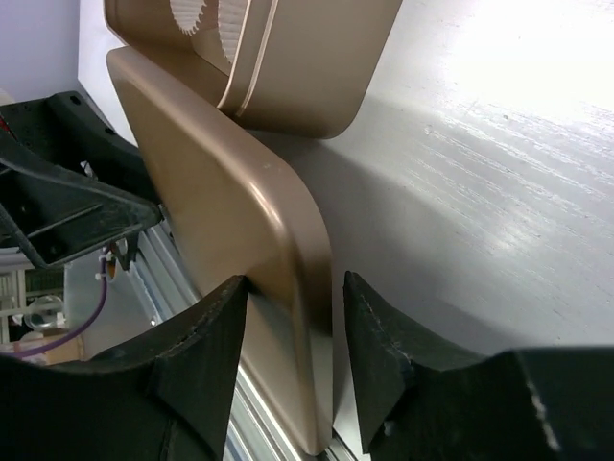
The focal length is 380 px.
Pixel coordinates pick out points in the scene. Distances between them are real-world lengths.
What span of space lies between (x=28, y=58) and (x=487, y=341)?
0.731m

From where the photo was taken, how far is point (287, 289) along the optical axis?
10.7cm

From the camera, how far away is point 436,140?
12.7cm

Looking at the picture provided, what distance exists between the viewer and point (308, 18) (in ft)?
0.387

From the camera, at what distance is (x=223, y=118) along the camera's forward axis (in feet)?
0.410

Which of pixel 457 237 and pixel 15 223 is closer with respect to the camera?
pixel 457 237

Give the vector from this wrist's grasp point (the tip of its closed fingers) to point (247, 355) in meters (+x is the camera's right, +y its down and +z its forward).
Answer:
(-0.028, 0.047, 0.056)

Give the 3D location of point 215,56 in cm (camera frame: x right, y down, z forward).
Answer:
(-5.8, -10.9, 23.2)

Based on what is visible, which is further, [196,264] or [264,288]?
[196,264]

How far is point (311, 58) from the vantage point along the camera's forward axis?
0.412ft

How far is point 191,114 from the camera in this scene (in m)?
0.128

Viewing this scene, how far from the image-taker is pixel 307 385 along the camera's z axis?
134mm

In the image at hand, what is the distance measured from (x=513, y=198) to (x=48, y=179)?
0.786ft

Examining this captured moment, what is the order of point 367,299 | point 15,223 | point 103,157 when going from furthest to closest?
1. point 103,157
2. point 15,223
3. point 367,299

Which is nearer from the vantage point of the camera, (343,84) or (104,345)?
(343,84)

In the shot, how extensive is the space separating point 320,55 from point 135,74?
8.8cm

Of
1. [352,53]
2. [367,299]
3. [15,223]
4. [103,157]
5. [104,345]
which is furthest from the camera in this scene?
[104,345]

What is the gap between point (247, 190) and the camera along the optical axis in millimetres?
102

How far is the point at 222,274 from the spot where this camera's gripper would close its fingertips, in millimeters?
42

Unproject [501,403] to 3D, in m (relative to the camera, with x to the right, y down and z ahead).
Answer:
(0.019, 0.017, 0.037)

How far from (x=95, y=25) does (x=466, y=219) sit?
21.54 inches

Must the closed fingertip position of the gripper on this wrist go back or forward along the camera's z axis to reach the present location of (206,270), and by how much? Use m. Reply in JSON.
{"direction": "forward", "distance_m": 0.055}

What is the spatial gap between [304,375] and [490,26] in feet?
0.409

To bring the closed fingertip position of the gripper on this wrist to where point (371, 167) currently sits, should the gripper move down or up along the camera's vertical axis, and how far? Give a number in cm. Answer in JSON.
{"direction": "up", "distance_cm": 4.5}

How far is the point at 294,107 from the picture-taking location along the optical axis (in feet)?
0.441

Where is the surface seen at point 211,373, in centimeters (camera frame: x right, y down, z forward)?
(-2.5, 3.6, 9.7)

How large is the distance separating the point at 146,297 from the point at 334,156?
30.1cm
